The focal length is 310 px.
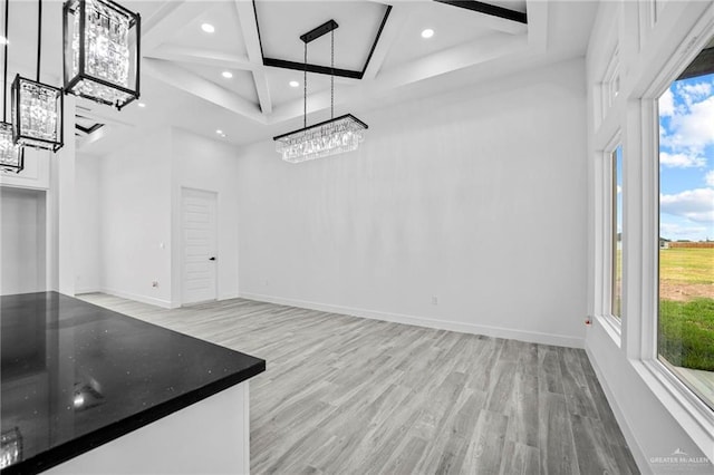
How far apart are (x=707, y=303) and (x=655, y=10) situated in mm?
1659

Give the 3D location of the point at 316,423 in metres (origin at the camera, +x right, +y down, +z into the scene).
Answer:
(-0.28, 1.27, 2.13)

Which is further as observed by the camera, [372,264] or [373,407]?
[372,264]

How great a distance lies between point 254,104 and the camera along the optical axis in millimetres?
5387

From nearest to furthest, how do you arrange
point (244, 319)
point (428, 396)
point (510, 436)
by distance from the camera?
point (510, 436)
point (428, 396)
point (244, 319)

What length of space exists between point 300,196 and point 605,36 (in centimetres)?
459

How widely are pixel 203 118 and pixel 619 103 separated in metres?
5.56

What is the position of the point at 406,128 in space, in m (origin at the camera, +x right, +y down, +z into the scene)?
(0.75, -1.64, 4.71)

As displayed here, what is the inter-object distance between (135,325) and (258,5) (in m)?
3.26

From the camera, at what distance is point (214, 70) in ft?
14.3

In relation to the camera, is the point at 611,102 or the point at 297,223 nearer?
the point at 611,102

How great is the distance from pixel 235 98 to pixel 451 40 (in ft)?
11.1

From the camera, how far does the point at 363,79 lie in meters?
4.42

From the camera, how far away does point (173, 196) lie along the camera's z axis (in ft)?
18.7

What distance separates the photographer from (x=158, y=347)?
43.2 inches

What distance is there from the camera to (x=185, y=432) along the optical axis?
0.80m

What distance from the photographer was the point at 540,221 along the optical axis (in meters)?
3.78

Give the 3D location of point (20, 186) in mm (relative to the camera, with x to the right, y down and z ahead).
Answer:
(-3668, -554, 3400)

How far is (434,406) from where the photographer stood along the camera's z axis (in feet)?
7.73

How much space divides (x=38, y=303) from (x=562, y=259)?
183 inches

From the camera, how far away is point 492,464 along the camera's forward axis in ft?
5.80

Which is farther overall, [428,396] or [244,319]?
[244,319]

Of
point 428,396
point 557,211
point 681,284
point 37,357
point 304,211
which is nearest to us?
point 37,357
